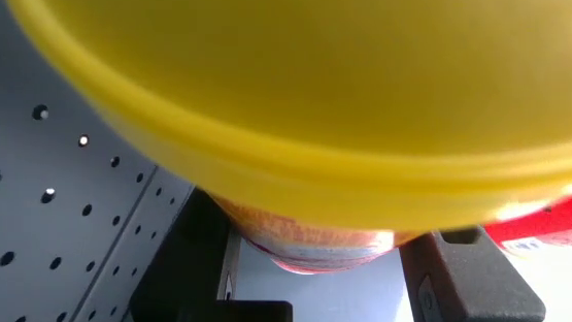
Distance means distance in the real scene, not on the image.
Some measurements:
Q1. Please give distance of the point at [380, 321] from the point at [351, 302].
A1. ~2.0 centimeters

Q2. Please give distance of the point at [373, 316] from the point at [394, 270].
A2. ~3.1 centimeters

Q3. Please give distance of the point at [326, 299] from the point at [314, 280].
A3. ~1.4 centimeters

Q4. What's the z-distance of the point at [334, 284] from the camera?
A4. ~21.5 centimeters

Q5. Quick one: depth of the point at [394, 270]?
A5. ~21.8 centimeters

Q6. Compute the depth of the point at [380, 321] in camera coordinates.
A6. ~20.7 centimeters

